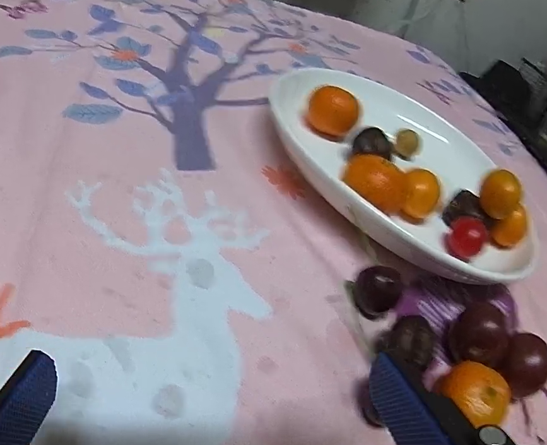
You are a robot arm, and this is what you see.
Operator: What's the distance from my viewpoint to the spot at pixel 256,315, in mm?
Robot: 179 millimetres.
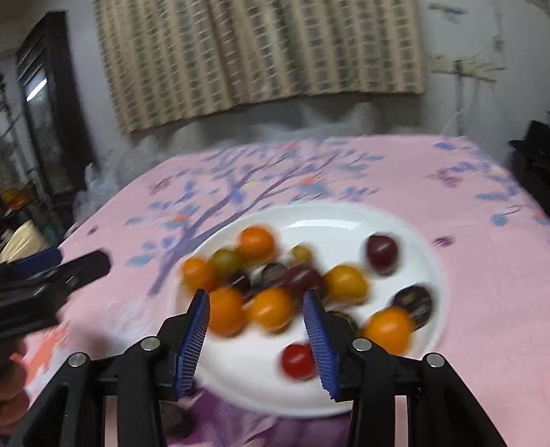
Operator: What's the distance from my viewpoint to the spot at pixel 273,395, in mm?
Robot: 155 millimetres.
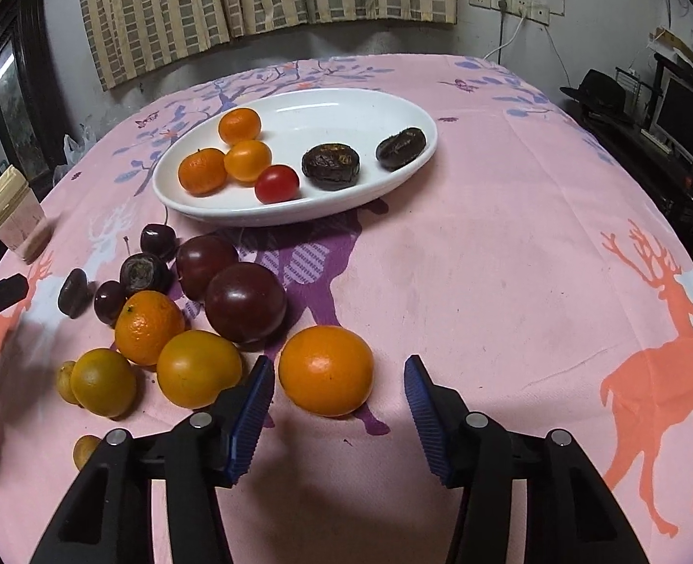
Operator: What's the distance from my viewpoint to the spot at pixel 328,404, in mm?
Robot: 108 millimetres.
